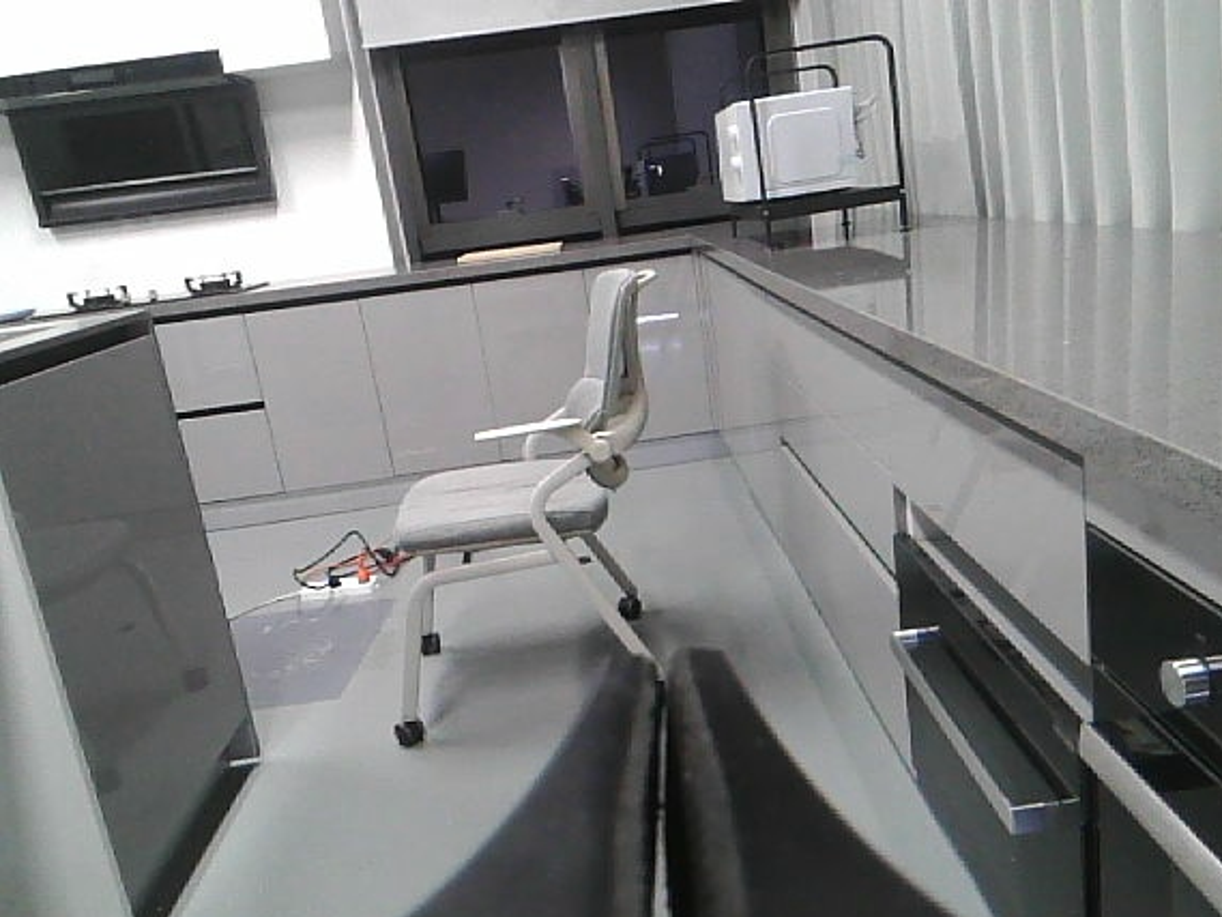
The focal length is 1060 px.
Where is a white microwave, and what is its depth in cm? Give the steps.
Location: (810, 151)
Endpoints: (721, 155), (855, 135)
Apparent size = √((855 - 721)² + (155 - 135)²) = 135 px
Real size ≈ 37.6 cm
Depth = focal length · real size / apparent size = 1060 · 37.6 / 135 = 295.2 cm
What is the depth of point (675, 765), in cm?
8.6
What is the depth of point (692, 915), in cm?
8.0
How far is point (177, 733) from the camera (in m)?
1.74
